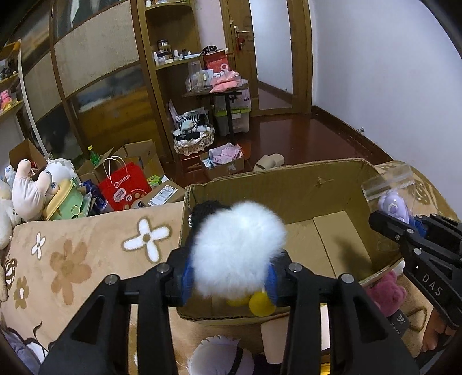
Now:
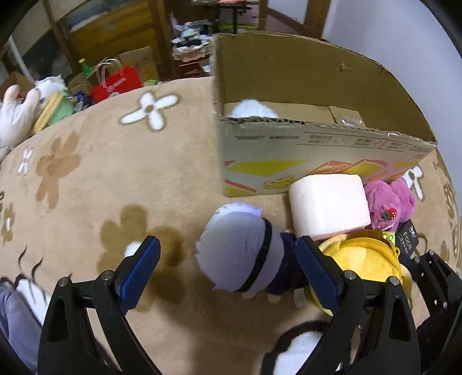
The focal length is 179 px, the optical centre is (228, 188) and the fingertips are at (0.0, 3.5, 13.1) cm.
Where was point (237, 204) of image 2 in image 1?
[217, 337]
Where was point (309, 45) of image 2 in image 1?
[282, 173]
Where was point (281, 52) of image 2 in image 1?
[254, 190]
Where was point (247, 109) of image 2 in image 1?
[217, 267]
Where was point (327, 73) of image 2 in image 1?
[305, 191]
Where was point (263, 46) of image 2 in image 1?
[234, 187]
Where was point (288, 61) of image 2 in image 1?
[262, 195]
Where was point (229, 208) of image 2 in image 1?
[210, 341]
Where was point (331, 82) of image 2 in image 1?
[310, 199]
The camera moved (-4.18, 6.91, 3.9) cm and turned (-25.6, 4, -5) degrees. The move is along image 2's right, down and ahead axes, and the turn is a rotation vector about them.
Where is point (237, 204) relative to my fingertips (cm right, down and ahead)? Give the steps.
In image 1: (217, 337)
Lens distortion: too large to triangulate
Estimated depth ≈ 15.7 cm
Right of the camera = (x - centre x) × depth / focal length = (237 - 228) × 15.7 / 179 = 0.8 cm
Down from the camera = (y - centre y) × depth / focal length = (204 - 188) × 15.7 / 179 = 1.4 cm
From the fingertips = (right, down, depth) - fingertips = (0.8, 1.4, 15.7) - (0.0, 3.5, 13.1) = (0.8, -2.1, 2.6) cm
Between the fingers? no
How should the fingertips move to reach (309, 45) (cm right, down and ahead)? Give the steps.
In image 1: (282, 173)
Lens distortion: too large to triangulate
Estimated depth ≈ 14.0 cm
Right of the camera ≈ 9.3 cm
Down from the camera ≈ -16.6 cm
From the fingertips = (right, down, depth) - fingertips = (9.3, -16.6, 14.0) - (0.0, 3.5, 13.1) = (9.3, -20.1, 0.9) cm
Between the fingers? no
